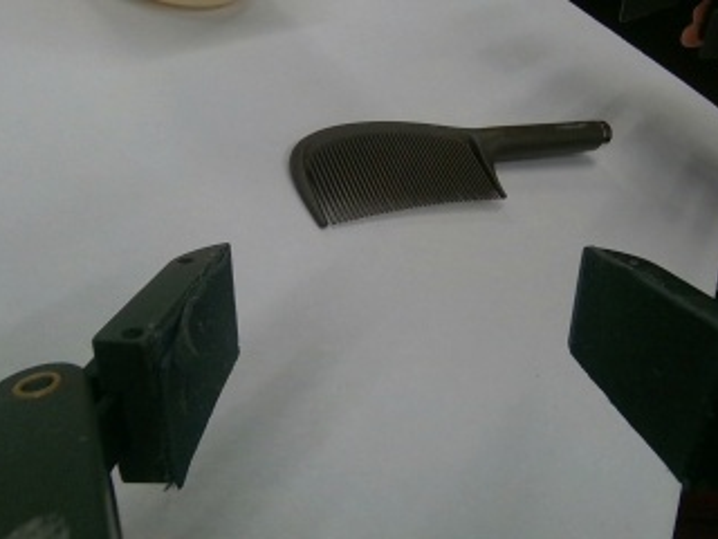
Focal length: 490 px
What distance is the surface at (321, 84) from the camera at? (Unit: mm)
254 mm or so.
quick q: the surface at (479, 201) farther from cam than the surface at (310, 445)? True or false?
true
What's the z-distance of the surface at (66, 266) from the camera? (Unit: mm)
I'd say 147 mm.
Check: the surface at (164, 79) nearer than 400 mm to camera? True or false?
true
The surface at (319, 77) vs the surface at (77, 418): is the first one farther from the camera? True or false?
true
